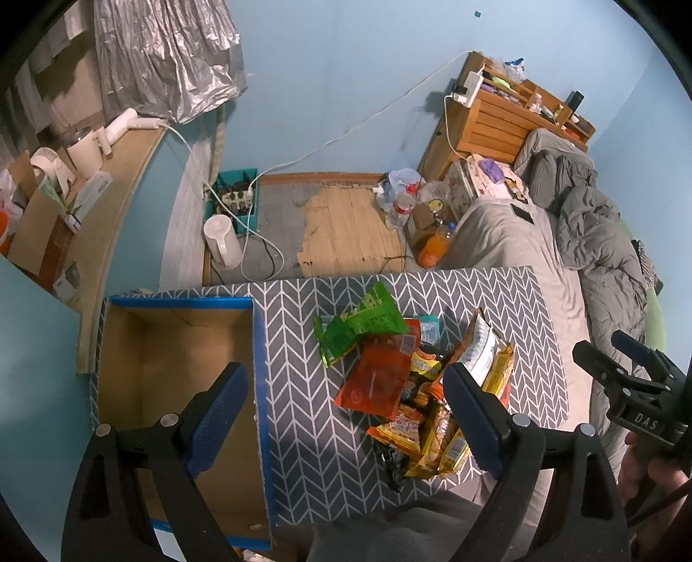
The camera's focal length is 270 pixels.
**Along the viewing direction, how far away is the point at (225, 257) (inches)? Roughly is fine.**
Roughly 40 inches.

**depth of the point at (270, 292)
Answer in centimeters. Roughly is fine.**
Roughly 41 centimeters.

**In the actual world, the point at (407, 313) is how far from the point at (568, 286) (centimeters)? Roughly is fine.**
That's roughly 103 centimeters.

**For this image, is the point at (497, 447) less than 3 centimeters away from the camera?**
No

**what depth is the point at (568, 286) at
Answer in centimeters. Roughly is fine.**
Estimated at 89 centimeters.

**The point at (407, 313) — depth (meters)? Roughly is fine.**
Depth: 0.44 meters.

